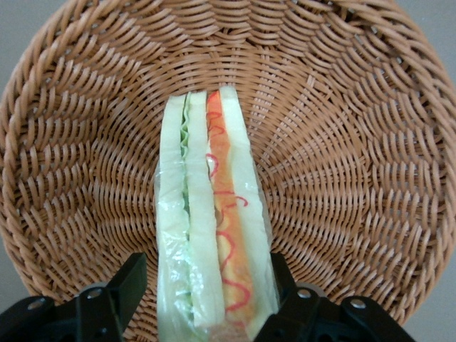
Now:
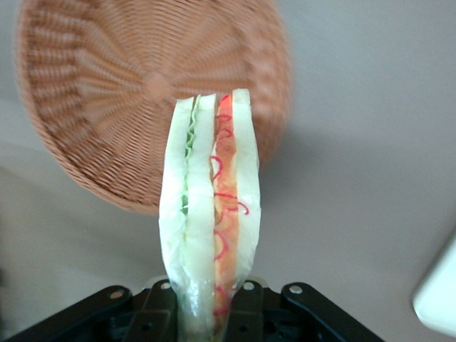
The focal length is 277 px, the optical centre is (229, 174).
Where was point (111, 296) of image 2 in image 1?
on the gripper
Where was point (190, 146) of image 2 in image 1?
moved
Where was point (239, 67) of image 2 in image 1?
[352, 207]
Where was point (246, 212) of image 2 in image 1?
moved
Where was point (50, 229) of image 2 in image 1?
out of view
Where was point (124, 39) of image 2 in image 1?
hidden
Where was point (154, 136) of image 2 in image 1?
hidden
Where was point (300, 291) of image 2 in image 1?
on the gripper
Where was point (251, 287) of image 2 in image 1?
on the gripper
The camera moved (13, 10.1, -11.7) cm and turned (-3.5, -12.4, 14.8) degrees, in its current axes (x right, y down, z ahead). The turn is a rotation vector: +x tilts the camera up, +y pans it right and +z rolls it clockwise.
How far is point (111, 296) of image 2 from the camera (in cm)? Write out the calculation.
Match in image 1: it moves with the camera, so can't triangulate
Estimated depth ~ 10.9 cm
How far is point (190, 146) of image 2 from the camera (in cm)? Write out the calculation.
Match in image 1: it moved, so can't triangulate
Estimated depth ~ 16.3 cm
